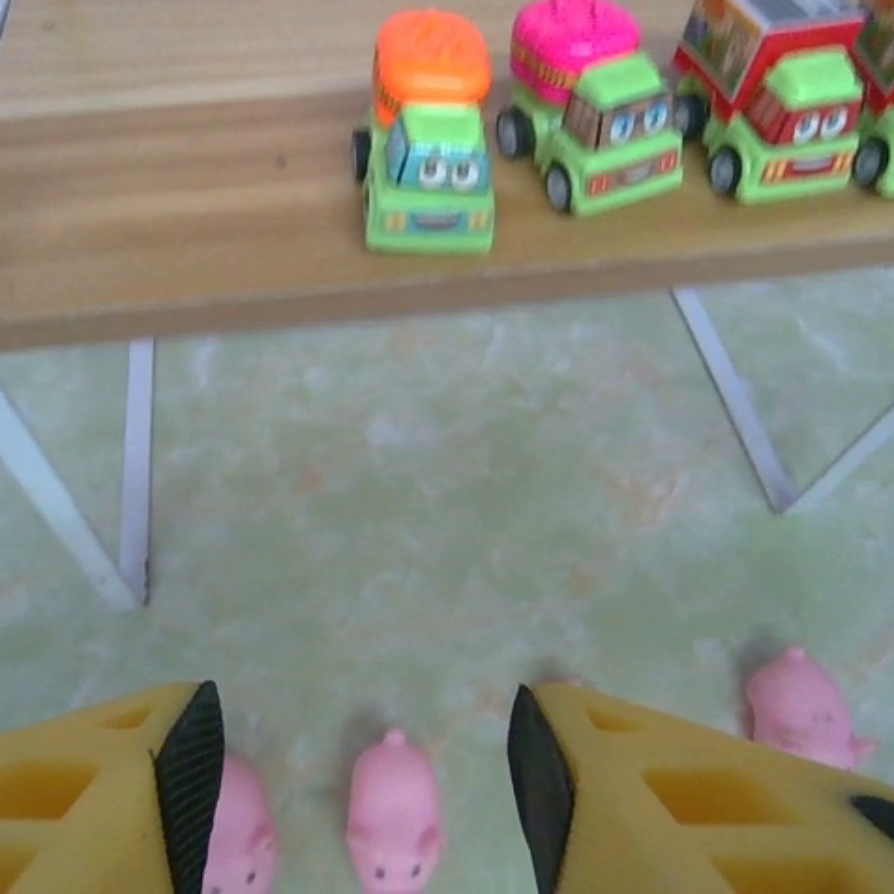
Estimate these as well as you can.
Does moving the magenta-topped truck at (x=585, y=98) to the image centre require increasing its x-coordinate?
no
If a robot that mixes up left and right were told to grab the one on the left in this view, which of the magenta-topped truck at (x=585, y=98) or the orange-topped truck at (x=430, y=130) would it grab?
the magenta-topped truck
